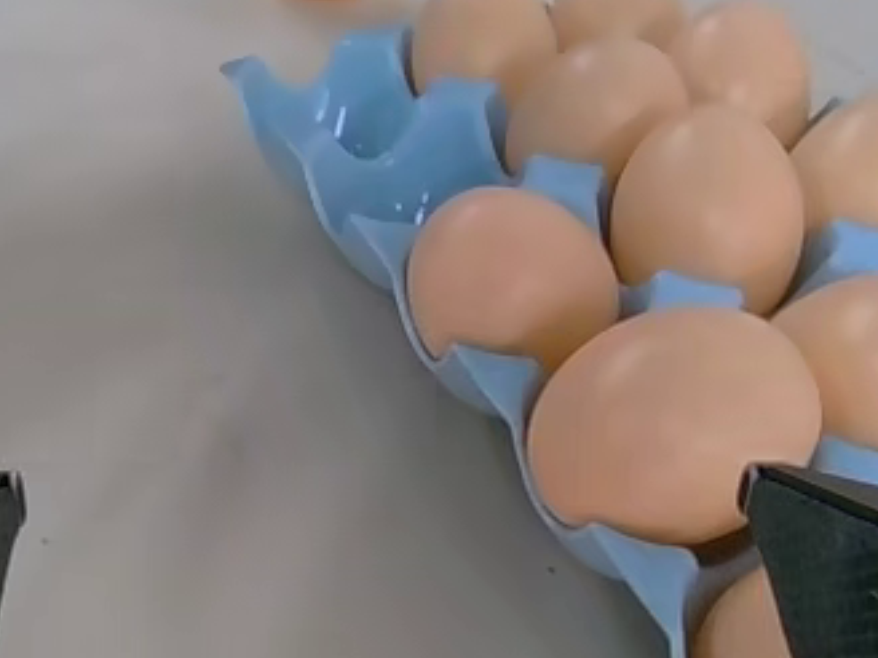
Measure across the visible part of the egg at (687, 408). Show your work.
True span: about 5.0 cm
Endpoints: (570, 526), (769, 327)
Span in pixels = sqrt((769 - 570)^2 + (526 - 327)^2) = 281 px
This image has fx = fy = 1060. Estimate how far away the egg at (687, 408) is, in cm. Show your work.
Distance from the camera = focal length * true span / span in pixels = 1060 * 5.0 / 281 = 18.9 cm
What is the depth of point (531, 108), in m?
0.223
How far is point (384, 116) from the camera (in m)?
0.256
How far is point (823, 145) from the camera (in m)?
0.257
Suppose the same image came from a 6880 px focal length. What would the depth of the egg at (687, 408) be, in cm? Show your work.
Distance from the camera = focal length * true span / span in pixels = 6880 * 5.0 / 281 = 122.4 cm
